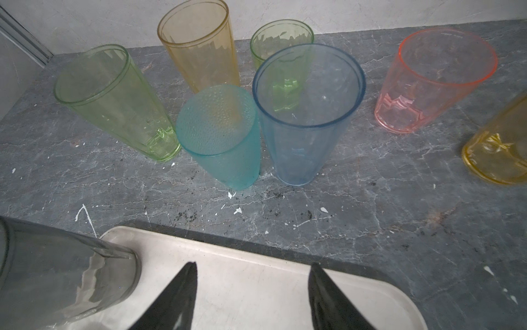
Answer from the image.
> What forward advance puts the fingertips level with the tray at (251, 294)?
It's 61 millimetres.
